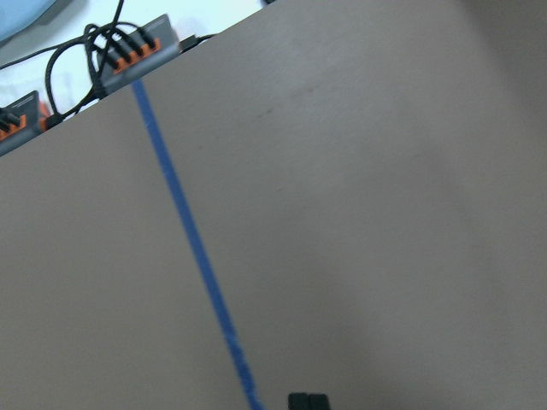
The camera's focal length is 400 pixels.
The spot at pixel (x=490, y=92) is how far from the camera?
The spot at pixel (x=490, y=92) is at a depth of 0.282 m.
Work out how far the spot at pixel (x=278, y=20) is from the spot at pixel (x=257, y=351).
The distance from the spot at pixel (x=278, y=20) to the spot at pixel (x=257, y=351) is 0.261 m.
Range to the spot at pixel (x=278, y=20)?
The range from the camera to the spot at pixel (x=278, y=20) is 0.320 m.
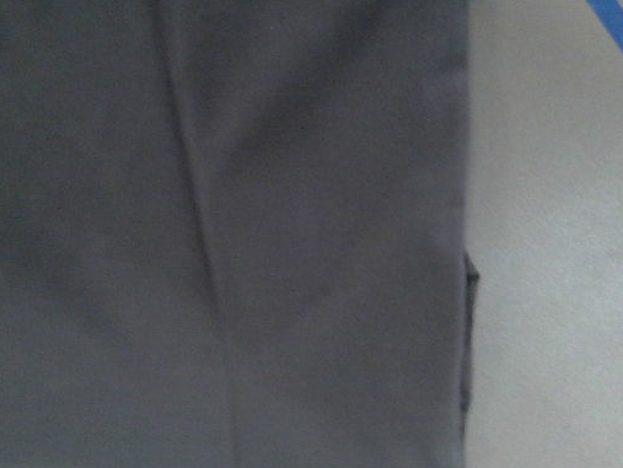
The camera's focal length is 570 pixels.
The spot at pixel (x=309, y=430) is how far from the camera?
The spot at pixel (x=309, y=430) is at a depth of 0.269 m.
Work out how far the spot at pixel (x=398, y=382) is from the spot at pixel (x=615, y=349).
The distance from the spot at pixel (x=398, y=382) to the spot at pixel (x=615, y=349) is 0.100 m.
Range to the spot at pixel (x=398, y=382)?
The range from the camera to the spot at pixel (x=398, y=382) is 0.264 m.
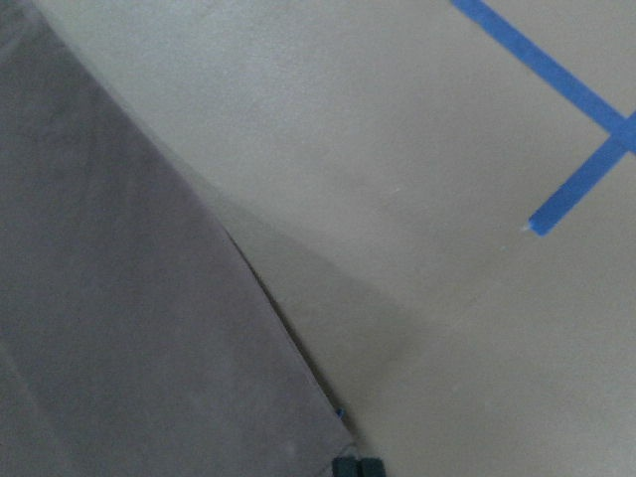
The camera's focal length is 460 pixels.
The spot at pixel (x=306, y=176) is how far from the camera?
The spot at pixel (x=306, y=176) is at a depth of 0.221 m.
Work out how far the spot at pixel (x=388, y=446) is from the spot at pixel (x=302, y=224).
The distance from the spot at pixel (x=388, y=446) to the spot at pixel (x=302, y=224) is 0.106 m.
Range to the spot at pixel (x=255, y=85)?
The range from the camera to the spot at pixel (x=255, y=85) is 0.231 m.
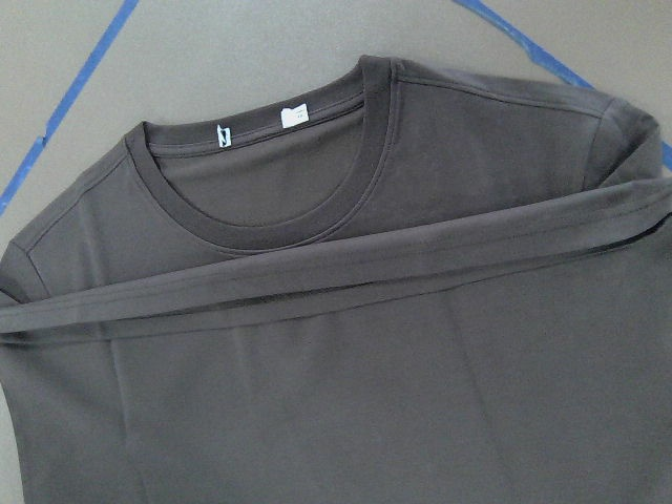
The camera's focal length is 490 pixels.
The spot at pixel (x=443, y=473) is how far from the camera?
The spot at pixel (x=443, y=473) is at a depth of 0.321 m.
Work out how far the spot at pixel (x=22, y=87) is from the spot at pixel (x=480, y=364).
The distance from the spot at pixel (x=22, y=87) to the spot at pixel (x=480, y=364) is 0.406 m.
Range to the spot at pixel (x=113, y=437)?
The range from the camera to the spot at pixel (x=113, y=437) is 0.380 m.
